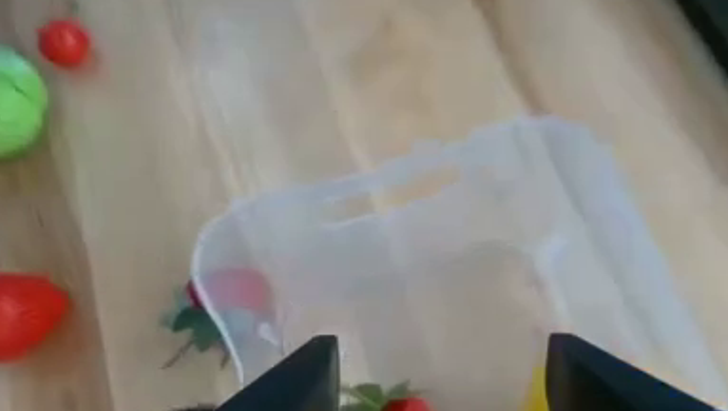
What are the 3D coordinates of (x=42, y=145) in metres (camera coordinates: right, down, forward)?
(-0.163, -0.030, 0.323)

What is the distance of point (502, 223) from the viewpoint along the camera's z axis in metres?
0.281

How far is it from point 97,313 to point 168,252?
1.61 inches

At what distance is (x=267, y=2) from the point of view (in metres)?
0.352

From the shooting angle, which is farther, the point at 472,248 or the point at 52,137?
the point at 52,137

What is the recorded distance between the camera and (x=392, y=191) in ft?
0.964

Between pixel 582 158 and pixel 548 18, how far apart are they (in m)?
0.086

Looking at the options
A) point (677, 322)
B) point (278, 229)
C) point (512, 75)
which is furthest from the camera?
point (512, 75)

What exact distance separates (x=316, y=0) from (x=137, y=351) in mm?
206

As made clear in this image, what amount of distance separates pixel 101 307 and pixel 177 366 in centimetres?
4.7

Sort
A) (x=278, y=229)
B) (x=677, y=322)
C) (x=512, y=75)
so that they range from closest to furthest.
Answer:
(x=677, y=322) → (x=278, y=229) → (x=512, y=75)

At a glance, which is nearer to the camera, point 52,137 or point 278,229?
point 278,229

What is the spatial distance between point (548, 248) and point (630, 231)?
38 mm

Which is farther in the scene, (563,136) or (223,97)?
(223,97)

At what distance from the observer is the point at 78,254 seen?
294 millimetres

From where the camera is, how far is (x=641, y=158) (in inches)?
11.37

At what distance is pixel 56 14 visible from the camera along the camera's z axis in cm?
36.2

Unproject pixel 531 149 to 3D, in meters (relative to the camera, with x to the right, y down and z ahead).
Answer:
(0.081, -0.027, 0.297)

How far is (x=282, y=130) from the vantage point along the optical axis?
1.032ft

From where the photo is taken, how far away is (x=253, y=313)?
0.257m

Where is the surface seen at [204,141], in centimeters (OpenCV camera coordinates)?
(-7.9, -3.1, 31.6)

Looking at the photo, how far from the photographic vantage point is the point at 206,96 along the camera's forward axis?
0.328m

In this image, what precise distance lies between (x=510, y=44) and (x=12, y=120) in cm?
24.7
